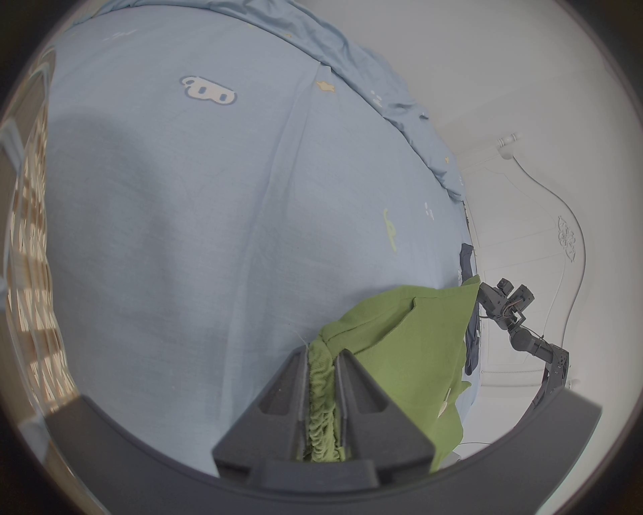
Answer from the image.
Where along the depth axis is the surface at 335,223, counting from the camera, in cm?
14.0

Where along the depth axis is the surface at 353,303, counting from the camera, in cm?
13.3

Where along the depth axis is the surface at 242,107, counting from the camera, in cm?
10.6

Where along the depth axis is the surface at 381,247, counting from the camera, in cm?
17.7

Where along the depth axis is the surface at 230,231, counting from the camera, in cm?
8.8

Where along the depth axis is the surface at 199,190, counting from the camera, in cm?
8.1

